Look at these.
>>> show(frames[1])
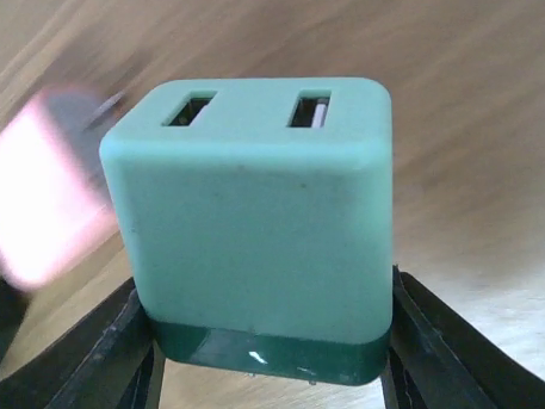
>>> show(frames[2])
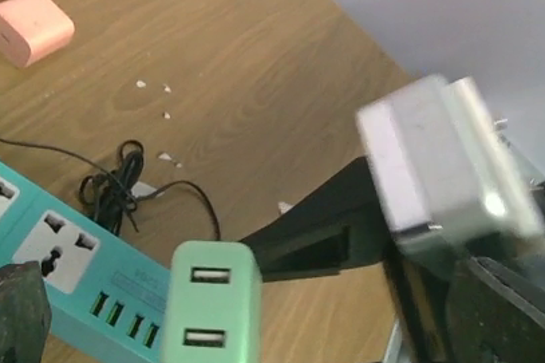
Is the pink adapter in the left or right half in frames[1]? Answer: left
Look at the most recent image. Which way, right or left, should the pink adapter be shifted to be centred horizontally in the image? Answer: right
